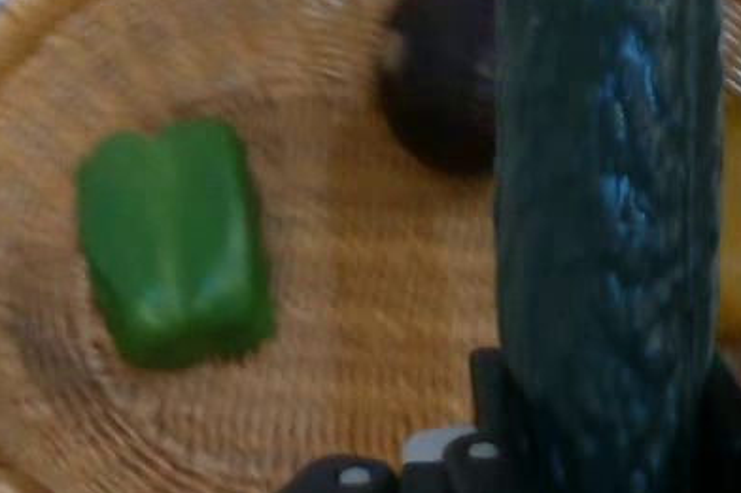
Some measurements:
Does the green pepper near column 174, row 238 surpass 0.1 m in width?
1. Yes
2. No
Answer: 2
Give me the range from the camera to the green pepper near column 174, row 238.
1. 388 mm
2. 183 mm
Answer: 1
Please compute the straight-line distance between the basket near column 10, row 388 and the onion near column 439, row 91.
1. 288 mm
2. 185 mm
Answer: 2
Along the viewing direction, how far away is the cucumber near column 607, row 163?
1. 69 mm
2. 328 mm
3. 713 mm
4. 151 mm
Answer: 4
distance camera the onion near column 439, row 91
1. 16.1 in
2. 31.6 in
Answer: 1
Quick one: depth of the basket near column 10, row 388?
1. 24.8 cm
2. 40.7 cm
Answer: 2
